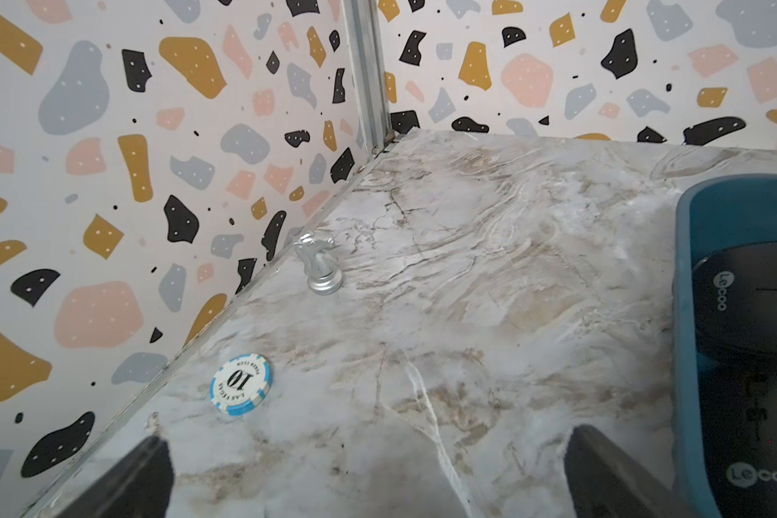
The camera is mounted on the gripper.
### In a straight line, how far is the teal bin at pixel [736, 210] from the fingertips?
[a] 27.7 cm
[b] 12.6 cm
a

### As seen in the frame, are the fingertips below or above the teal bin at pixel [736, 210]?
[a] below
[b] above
a

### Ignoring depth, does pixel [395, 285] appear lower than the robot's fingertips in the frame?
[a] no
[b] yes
a

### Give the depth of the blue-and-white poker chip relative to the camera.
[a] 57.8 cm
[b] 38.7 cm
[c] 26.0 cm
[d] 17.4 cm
c

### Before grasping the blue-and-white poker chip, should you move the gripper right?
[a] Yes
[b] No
b

